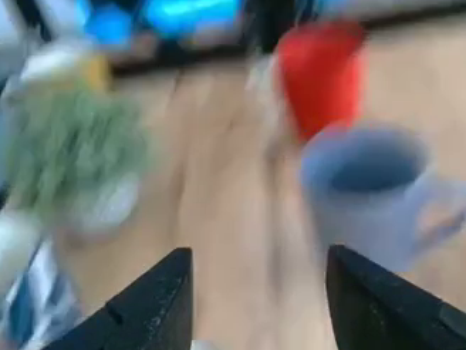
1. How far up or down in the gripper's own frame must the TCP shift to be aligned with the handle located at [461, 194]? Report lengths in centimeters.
Down by 9.3 cm.
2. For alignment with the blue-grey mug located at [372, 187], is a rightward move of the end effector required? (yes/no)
Yes.
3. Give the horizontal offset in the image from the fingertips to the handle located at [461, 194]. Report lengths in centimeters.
Right by 20.4 cm.
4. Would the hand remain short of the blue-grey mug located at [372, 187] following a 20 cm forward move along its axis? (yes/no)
Yes.
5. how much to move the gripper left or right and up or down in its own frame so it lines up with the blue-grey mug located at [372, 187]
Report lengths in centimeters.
Right by 11.1 cm, down by 7.3 cm.
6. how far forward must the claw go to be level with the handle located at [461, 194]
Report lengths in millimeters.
285 mm.
